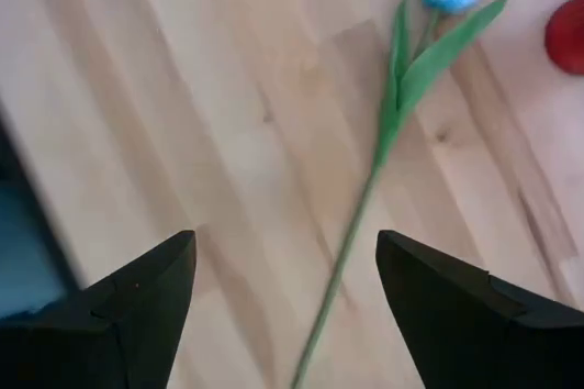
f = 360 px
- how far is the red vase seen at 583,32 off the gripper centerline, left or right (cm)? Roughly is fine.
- 17 centimetres to the right.
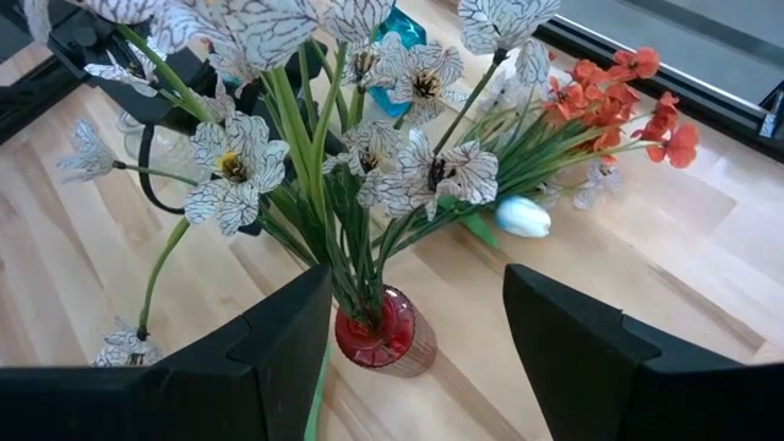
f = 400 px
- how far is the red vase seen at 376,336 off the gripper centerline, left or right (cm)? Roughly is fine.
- 2 centimetres to the left.
